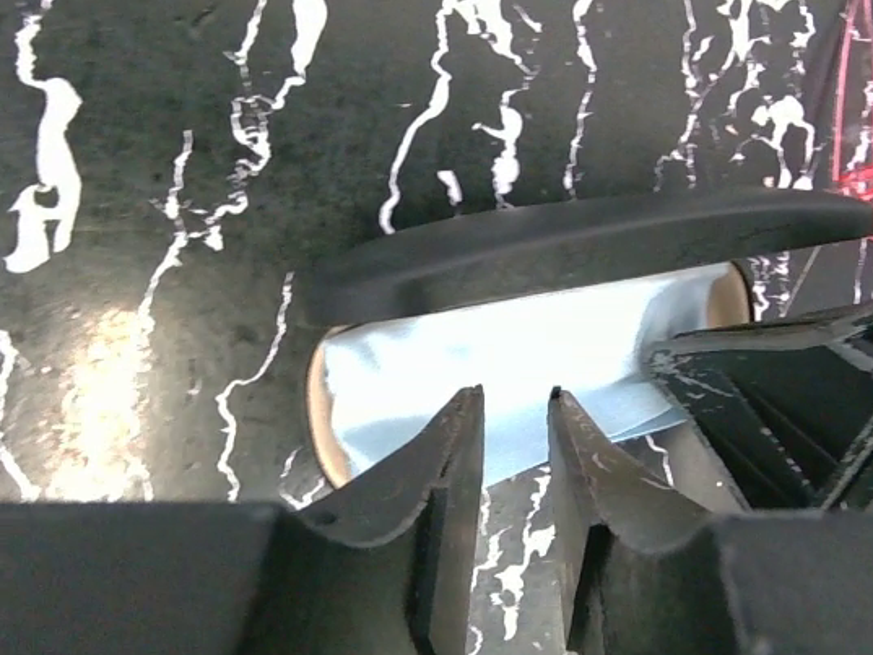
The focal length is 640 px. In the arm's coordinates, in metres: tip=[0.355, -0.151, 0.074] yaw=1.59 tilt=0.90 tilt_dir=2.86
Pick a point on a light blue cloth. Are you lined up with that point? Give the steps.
Light blue cloth: pixel (392, 371)
Going straight down, the gripper lands at: (458, 383)
Error right in the image: about -0.021 m
Error up in the image: about 0.004 m
Image right, in the arm's axes = (cos(yaw), sin(yaw)) = (cos(1.59), sin(1.59)) = (-0.019, 1.000)
Image up, in the arm's axes = (-sin(yaw), cos(yaw)) = (-1.000, -0.019)
Move = error right * image right + error up * image up = -0.021 * (-0.019, 1.000) + 0.004 * (-1.000, -0.019) = (-0.004, -0.021) m
Goal = tip + move = (0.355, -0.151) + (-0.004, -0.021) = (0.351, -0.172) m
Length of the move = sqrt((-0.004)^2 + (-0.021)^2) = 0.021 m
Lined up (within 0.02 m)? 0.021 >= 0.02, so no
